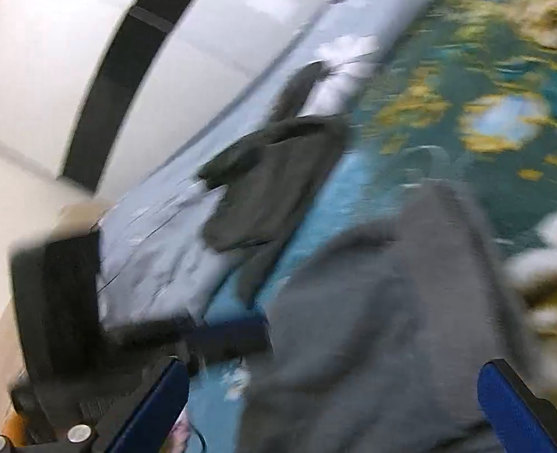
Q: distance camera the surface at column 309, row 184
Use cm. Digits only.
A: 48.6
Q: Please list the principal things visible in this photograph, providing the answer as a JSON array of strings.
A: ["large dark grey garment", "smaller dark garment", "floral-patterned fabric", "black gripper parts with blue edges"]
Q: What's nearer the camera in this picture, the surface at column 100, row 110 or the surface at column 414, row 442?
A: surface at column 414, row 442
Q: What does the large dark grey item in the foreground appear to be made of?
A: It appears to be made of soft fabric.
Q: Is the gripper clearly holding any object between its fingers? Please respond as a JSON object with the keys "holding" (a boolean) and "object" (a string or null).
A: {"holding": false, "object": null}
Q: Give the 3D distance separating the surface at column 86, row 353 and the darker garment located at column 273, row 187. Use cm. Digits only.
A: 41.5
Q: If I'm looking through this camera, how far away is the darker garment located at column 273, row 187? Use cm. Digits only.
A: 54.9
